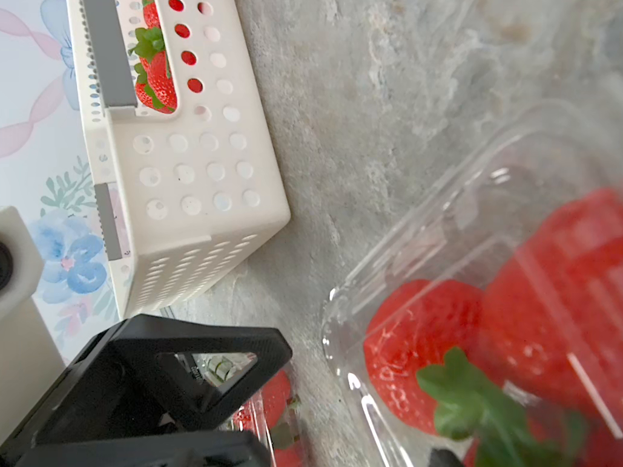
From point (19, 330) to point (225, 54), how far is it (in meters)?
0.158

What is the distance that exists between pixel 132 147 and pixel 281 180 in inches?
2.98

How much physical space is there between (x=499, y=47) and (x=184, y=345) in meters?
0.155

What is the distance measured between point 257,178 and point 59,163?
1.824 feet

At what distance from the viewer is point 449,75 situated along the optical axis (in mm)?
121

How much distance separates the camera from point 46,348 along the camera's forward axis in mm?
176

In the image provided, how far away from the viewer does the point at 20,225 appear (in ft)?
0.501

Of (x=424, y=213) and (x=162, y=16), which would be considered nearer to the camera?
(x=424, y=213)

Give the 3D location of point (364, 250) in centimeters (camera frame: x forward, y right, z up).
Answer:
(17.2, 2.2, -0.7)

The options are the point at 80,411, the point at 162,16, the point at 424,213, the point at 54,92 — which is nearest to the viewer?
the point at 424,213

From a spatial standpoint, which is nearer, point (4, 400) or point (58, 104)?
point (4, 400)

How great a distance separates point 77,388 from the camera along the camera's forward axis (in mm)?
162

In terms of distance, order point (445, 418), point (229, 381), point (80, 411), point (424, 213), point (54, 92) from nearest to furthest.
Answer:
point (445, 418)
point (424, 213)
point (80, 411)
point (229, 381)
point (54, 92)

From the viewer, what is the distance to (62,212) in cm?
66.0

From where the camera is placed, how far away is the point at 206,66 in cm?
21.9

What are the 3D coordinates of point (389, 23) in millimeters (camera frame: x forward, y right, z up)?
(140, 27, 67)

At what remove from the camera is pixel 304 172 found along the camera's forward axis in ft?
0.681

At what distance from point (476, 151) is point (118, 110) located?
0.491 ft

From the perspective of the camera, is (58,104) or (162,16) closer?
(162,16)

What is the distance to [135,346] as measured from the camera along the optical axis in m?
0.181

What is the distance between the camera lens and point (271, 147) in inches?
8.93

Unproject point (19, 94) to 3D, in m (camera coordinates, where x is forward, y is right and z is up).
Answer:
(0.587, -0.411, 0.182)
